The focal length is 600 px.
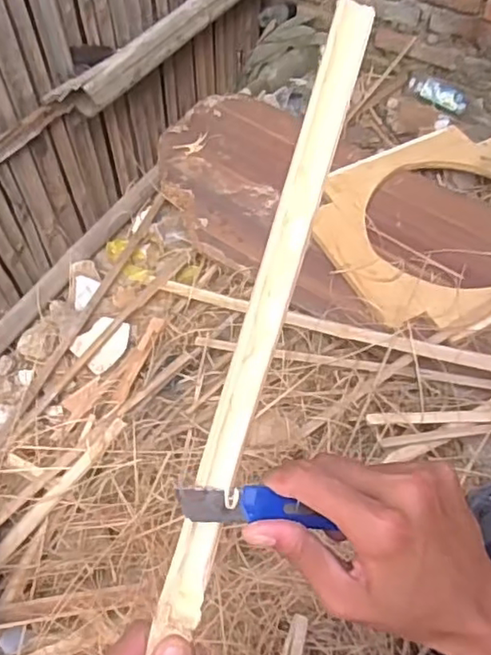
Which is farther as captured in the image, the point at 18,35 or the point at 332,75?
the point at 18,35

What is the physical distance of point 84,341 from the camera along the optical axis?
1094 millimetres

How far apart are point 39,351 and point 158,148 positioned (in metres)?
0.548

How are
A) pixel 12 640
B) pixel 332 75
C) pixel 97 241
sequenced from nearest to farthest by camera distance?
pixel 332 75, pixel 12 640, pixel 97 241

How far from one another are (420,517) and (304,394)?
0.709 meters

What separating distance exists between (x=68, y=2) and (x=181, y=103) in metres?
0.427

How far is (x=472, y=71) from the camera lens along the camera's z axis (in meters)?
1.460

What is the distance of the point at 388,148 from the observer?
4.475 ft

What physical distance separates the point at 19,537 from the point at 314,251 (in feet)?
2.376

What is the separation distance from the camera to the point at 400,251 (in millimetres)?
1156

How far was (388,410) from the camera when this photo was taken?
3.243ft

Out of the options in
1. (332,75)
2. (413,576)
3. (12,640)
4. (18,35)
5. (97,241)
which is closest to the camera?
(413,576)

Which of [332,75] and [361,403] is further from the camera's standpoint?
[361,403]

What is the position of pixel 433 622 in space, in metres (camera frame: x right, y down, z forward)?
(0.097, 0.154, 0.314)

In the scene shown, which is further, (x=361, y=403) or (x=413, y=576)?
(x=361, y=403)

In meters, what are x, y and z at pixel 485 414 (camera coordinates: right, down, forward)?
(0.371, 0.139, 0.969)

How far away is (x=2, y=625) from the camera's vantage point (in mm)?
814

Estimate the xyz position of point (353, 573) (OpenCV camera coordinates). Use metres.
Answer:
(0.057, 0.132, 0.320)

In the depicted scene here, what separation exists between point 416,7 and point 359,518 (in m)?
1.425

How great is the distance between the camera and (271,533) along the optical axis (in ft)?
1.026

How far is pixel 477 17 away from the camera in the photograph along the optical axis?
1.385m

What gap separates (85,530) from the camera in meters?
0.876

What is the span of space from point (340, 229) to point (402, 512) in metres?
0.951
